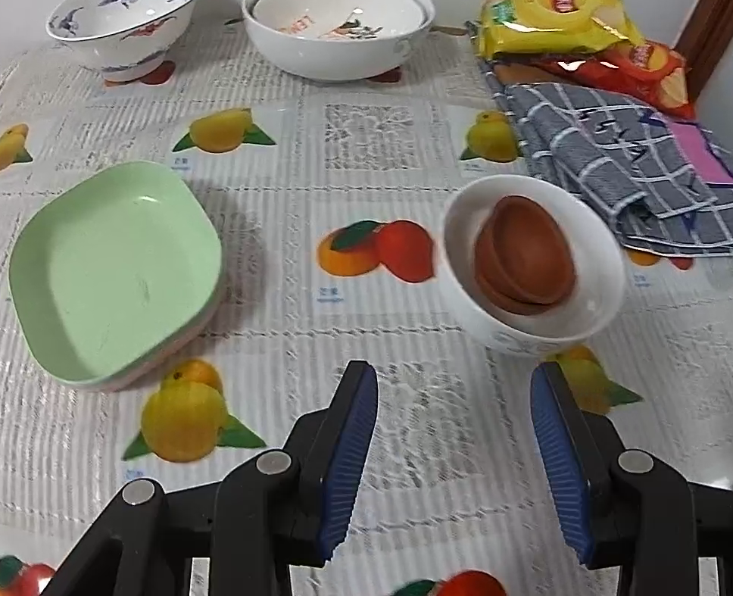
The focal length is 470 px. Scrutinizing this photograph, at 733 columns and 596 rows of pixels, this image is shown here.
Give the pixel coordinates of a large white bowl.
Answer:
[341,32]

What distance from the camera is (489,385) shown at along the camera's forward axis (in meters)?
0.276

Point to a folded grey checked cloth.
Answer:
[644,176]

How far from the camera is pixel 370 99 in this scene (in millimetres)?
400

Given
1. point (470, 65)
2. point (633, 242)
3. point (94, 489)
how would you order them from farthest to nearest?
point (470, 65)
point (633, 242)
point (94, 489)

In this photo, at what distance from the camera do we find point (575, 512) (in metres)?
0.070

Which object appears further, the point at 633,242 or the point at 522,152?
the point at 522,152

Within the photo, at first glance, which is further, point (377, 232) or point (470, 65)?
point (470, 65)

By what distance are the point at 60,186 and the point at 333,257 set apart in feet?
0.816

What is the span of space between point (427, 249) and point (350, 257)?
2.15 inches

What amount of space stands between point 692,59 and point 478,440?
66.5 centimetres

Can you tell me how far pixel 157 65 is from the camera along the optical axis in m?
0.421

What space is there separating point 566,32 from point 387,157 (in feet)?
0.823

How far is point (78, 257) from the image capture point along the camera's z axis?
27.9 centimetres

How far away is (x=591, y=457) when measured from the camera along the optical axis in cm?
7.5

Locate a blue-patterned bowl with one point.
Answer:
[125, 21]

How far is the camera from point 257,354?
27.6 cm

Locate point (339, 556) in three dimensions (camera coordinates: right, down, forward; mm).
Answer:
(-20, 136, 220)

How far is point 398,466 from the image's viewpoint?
24.7 centimetres

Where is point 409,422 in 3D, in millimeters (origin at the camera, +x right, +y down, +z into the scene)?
(23, 72, 261)
